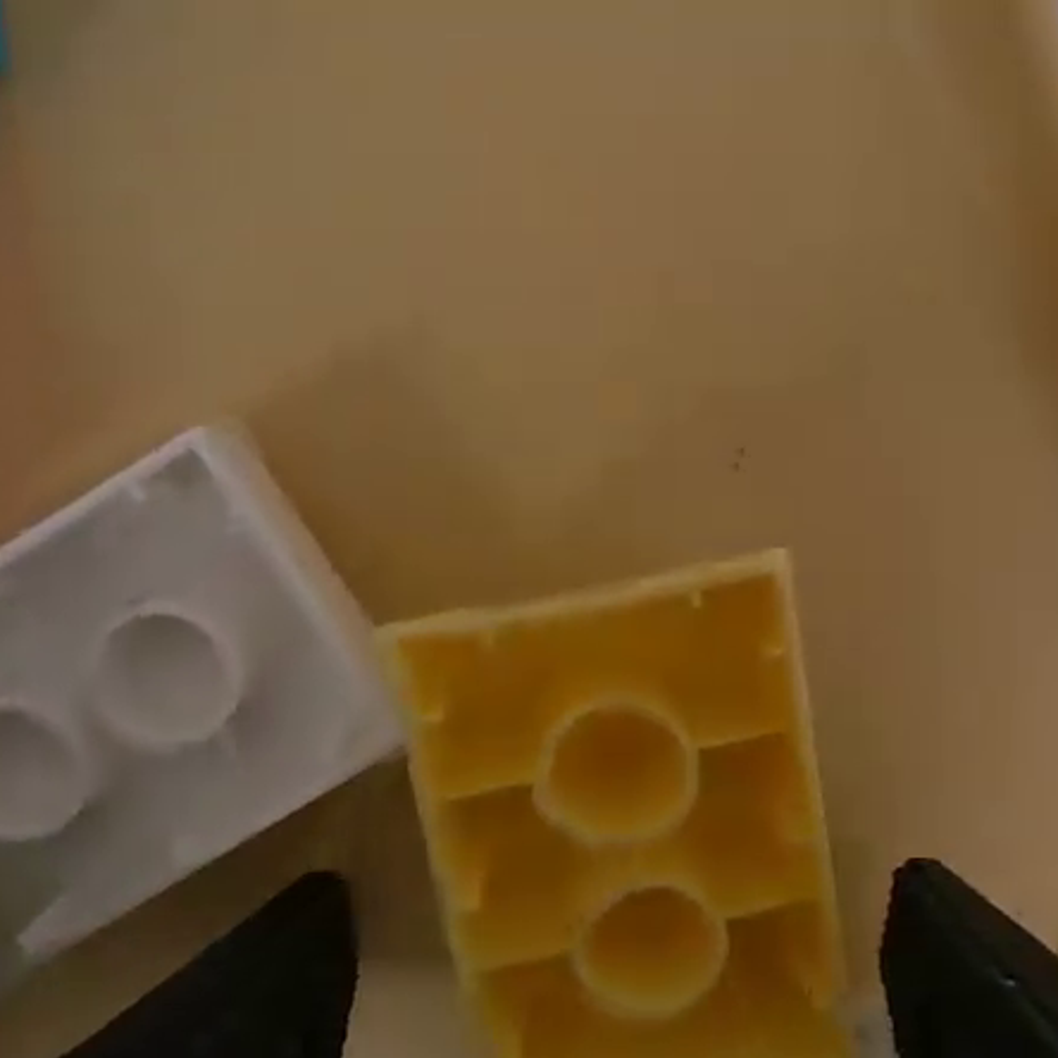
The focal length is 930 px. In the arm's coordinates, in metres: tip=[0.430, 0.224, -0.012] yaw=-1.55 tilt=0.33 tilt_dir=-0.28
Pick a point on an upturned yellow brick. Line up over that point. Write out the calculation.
Upturned yellow brick: at (627, 835)
Spot straight below the gripper: (623, 918)
Error right in the image ~ -0.001 m
Error up in the image ~ 0.014 m
Image right, in the arm's axes = (cos(yaw), sin(yaw)) = (cos(-1.55), sin(-1.55)) = (0.021, -1.000)
Image up, in the arm's axes = (-sin(yaw), cos(yaw)) = (1.000, 0.021)
Move = error right * image right + error up * image up = -0.001 * (0.021, -1.000) + 0.014 * (1.000, 0.021) = (0.014, 0.001) m
New position = tip + move = (0.430, 0.224) + (0.014, 0.001) = (0.444, 0.225) m
Length of the move = sqrt(0.014**2 + 0.001**2) = 0.014 m
Lined up before moving (within 0.02 m)? 0.014 < 0.02, so yes
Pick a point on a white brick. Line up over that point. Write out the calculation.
White brick: at (125, 692)
Spot straight below the gripper: (623, 918)
Error right in the image ~ -0.044 m
Error up in the image ~ 0.026 m
Image right, in the arm's axes = (cos(yaw), sin(yaw)) = (cos(-1.55), sin(-1.55)) = (0.021, -1.000)
Image up, in the arm's axes = (-sin(yaw), cos(yaw)) = (1.000, 0.021)
Move = error right * image right + error up * image up = -0.044 * (0.021, -1.000) + 0.026 * (1.000, 0.021) = (0.025, 0.045) m
New position = tip + move = (0.430, 0.224) + (0.025, 0.045) = (0.455, 0.269) m
Length of the move = sqrt(0.025**2 + 0.045**2) = 0.051 m
Lined up before moving (within 0.02 m)? 0.051 >= 0.02, so no
